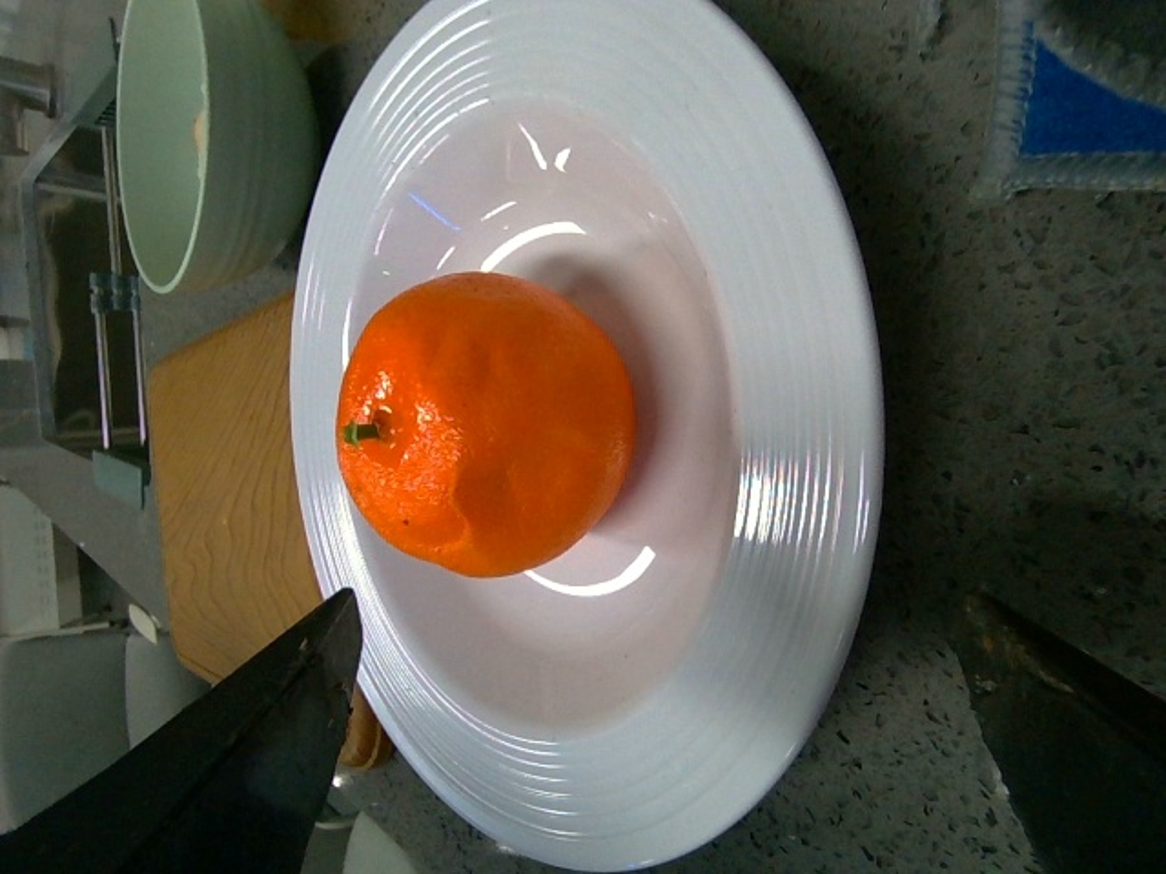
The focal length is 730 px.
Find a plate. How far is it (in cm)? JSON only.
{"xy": [605, 701], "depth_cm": 17.4}
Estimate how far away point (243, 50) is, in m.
0.26
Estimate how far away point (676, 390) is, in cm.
17.1
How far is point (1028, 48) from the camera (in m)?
0.12
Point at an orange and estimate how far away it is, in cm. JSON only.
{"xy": [487, 410], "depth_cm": 14.9}
